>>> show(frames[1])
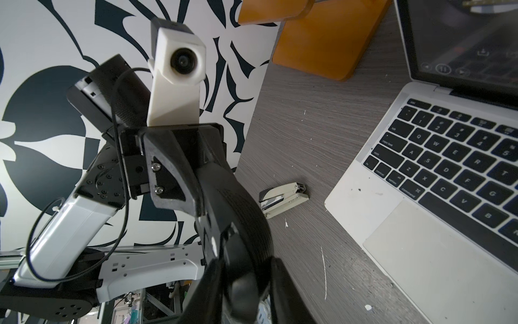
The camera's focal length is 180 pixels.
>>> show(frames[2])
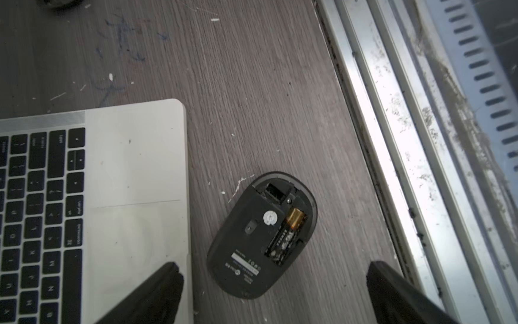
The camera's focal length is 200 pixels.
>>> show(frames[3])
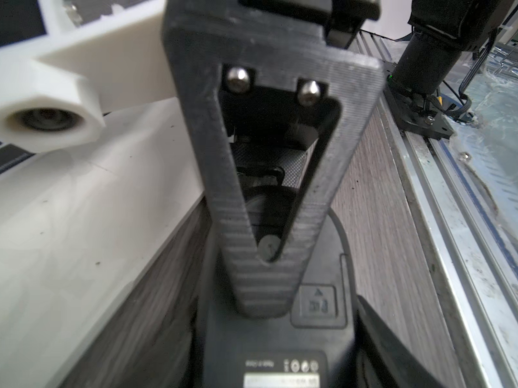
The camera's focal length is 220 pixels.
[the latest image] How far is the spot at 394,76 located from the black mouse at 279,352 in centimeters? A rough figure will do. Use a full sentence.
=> distance from the spot at 394,76 to the black mouse at 279,352 is roughly 35 centimeters
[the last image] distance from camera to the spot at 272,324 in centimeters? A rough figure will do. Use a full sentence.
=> The picture puts the spot at 272,324 at a depth of 7 centimeters.
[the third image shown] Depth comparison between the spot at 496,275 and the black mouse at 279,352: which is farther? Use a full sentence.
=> Of the spot at 496,275 and the black mouse at 279,352, the camera is farther from the spot at 496,275.
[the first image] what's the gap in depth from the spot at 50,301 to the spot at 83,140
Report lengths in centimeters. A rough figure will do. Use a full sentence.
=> With the spot at 50,301 set to zero depth, the spot at 83,140 sits at 22 centimeters.
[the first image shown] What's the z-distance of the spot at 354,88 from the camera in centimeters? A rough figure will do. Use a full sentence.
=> The depth of the spot at 354,88 is 32 centimeters.
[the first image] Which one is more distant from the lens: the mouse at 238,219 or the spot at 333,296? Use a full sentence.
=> Between the mouse at 238,219 and the spot at 333,296, the object deeper in the scene is the spot at 333,296.
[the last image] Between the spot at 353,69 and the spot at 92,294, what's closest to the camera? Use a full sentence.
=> The spot at 353,69 and the spot at 92,294 differ in depth, and the closer of them is the spot at 353,69.
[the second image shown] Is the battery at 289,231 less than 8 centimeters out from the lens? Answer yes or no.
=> no
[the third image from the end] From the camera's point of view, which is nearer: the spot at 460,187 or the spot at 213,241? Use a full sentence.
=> Comparing how far the spot at 460,187 and the spot at 213,241 are from the camera, the nearer is the spot at 213,241.
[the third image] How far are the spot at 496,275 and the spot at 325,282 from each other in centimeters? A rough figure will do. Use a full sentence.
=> The vector from the spot at 496,275 to the spot at 325,282 has a length of 16 centimeters.
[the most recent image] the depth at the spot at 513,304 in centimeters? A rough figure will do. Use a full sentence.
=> Seen from the camera, the spot at 513,304 lies at a depth of 13 centimeters.
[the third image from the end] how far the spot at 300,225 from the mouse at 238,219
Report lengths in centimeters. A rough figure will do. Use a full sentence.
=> From the spot at 300,225 to the mouse at 238,219 it is 33 centimeters.
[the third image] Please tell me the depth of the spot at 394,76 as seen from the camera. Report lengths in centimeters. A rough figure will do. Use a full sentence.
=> Along the camera's viewing axis, the spot at 394,76 is 29 centimeters out.
